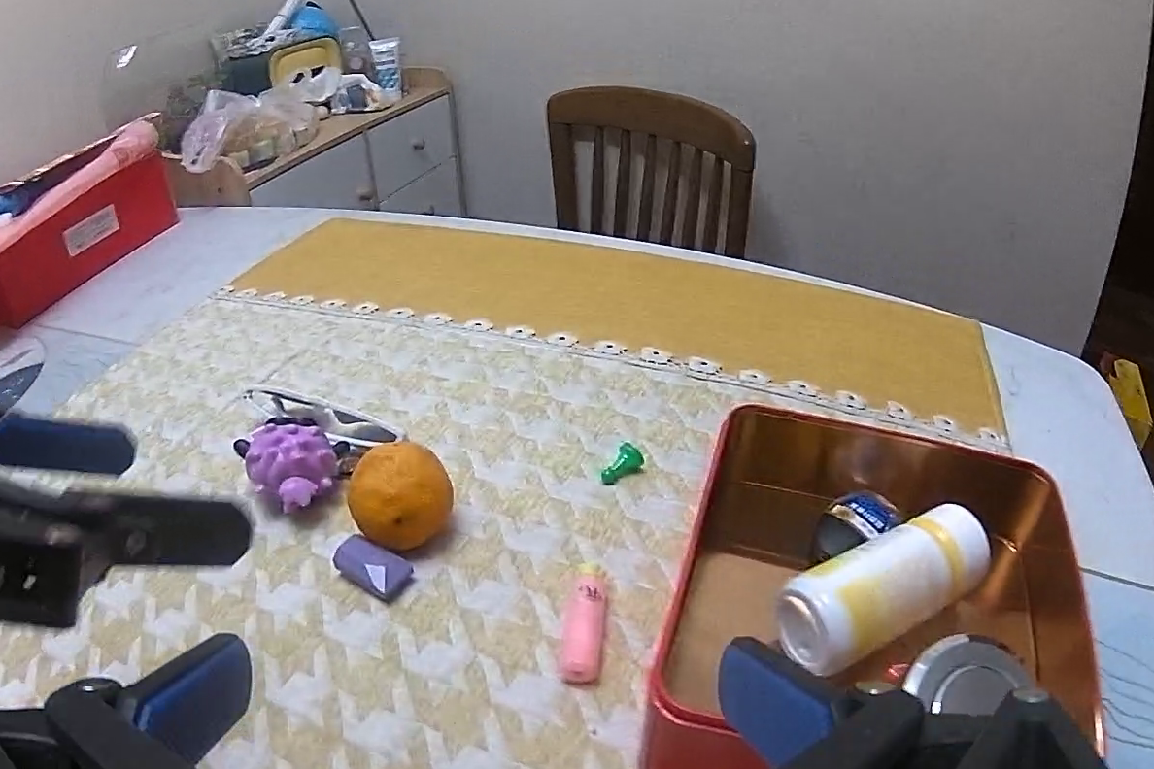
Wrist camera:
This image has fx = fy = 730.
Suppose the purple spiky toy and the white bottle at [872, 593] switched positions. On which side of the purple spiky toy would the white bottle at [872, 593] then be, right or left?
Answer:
left
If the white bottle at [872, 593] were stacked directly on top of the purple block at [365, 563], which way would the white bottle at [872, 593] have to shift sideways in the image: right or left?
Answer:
left
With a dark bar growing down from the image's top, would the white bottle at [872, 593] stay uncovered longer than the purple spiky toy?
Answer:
yes
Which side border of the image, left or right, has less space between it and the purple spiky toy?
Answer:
left
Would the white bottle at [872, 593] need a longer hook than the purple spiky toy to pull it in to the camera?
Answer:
no
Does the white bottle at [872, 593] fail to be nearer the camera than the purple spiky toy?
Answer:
no
